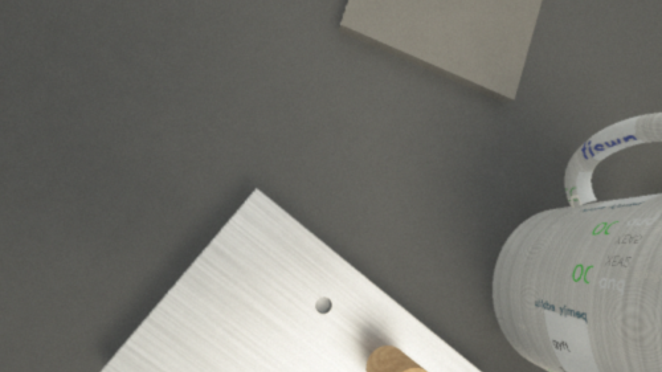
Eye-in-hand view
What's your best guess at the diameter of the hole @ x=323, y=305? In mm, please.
7
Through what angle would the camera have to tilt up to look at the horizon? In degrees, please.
77
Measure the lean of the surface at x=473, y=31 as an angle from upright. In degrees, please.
90
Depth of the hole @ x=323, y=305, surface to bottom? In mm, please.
6
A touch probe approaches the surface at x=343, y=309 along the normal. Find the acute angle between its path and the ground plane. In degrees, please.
90
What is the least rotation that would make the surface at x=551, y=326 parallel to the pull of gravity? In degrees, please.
2
